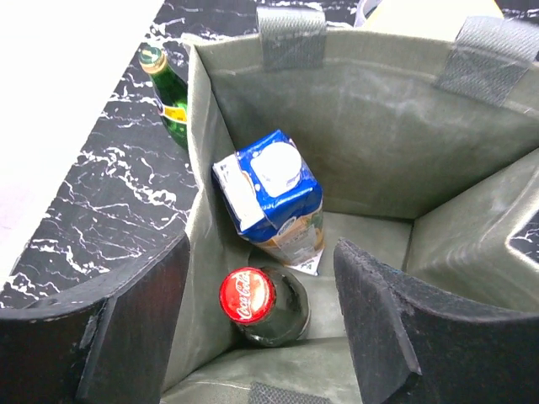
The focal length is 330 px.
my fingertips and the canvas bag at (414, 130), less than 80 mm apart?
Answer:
Nope
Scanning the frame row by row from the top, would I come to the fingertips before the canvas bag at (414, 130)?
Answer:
Nope
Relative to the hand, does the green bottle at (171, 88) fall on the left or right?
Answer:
Left
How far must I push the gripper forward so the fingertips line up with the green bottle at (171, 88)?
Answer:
275 mm
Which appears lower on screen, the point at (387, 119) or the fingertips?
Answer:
The fingertips
